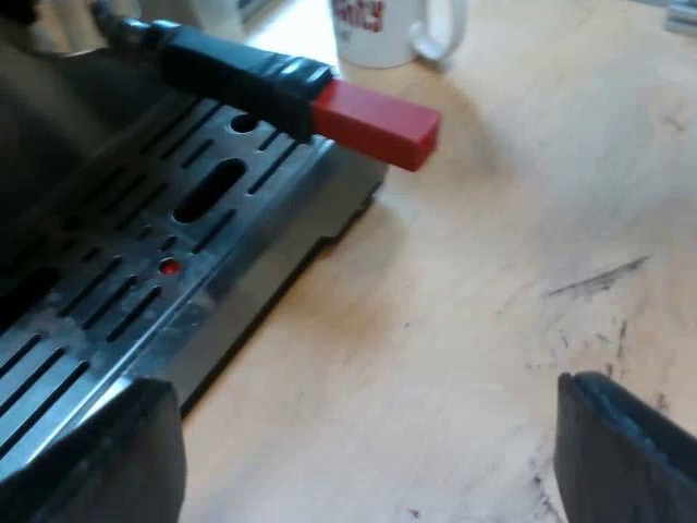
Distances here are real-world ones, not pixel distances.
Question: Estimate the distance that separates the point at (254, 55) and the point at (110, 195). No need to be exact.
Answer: about 149 millimetres

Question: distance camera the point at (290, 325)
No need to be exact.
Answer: about 375 millimetres

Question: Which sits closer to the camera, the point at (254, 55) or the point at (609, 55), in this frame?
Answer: the point at (254, 55)

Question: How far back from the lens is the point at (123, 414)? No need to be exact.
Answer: about 98 millimetres

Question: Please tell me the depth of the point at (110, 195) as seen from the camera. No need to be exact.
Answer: about 369 millimetres

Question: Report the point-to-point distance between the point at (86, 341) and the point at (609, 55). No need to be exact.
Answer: about 440 millimetres

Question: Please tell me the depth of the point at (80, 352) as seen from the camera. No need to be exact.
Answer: about 302 millimetres

